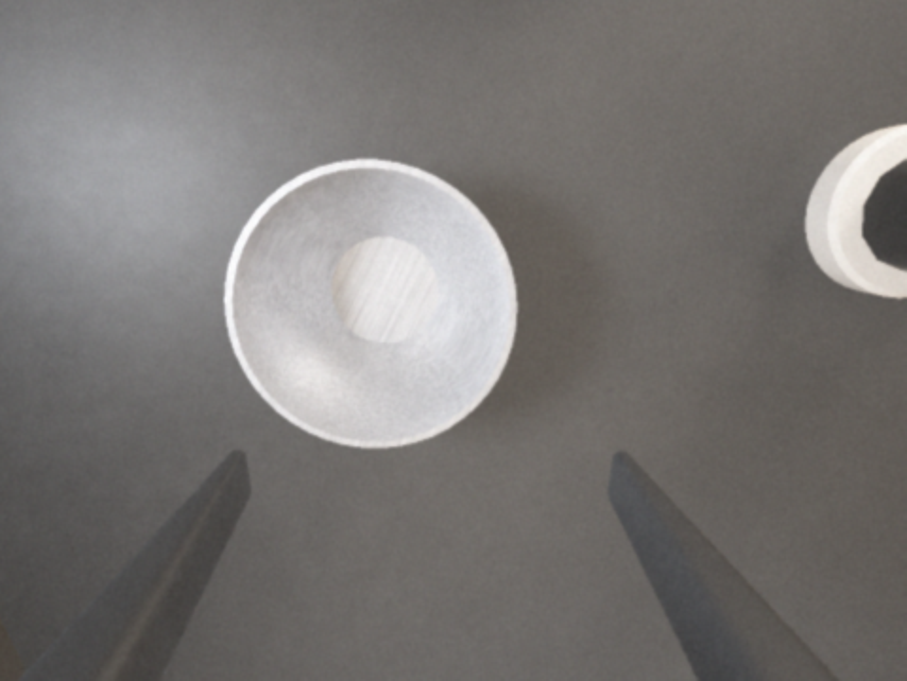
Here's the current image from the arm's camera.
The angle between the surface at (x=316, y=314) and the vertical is 43 degrees.
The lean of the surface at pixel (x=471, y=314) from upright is 36 degrees.
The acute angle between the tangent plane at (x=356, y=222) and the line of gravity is 42 degrees.
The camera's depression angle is 75 degrees.
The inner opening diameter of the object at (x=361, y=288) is 13 cm.
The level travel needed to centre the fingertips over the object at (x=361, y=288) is 4 cm.
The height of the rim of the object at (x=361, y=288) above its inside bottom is 6 cm.
